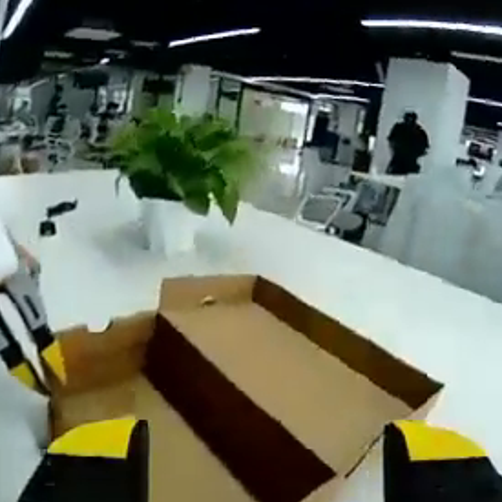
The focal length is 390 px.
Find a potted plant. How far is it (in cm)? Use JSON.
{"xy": [183, 163], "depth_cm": 79.6}
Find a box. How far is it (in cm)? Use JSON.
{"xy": [265, 400], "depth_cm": 33.4}
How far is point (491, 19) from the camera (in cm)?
253.8
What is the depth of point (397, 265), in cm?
101.5
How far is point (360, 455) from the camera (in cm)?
27.8
